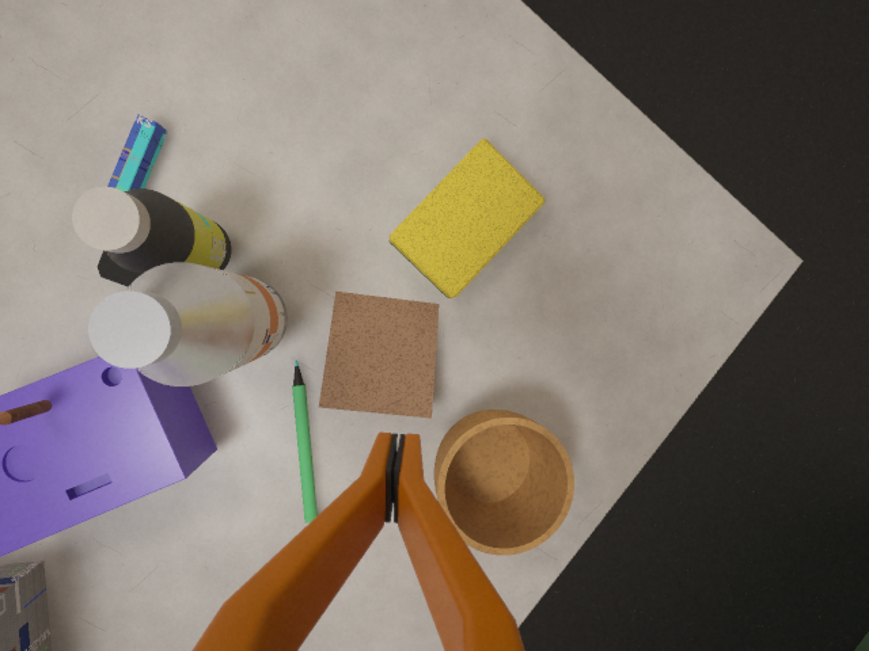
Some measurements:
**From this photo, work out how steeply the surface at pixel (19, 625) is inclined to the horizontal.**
90°

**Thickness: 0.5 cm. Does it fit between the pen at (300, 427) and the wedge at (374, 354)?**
yes

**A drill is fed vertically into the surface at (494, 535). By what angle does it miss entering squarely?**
87°

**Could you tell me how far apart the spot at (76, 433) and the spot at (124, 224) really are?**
14.6 cm

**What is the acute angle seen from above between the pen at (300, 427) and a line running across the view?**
85°

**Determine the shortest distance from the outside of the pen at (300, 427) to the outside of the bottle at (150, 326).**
1.7 cm

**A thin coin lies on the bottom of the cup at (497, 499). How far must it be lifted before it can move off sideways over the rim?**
6.2 cm

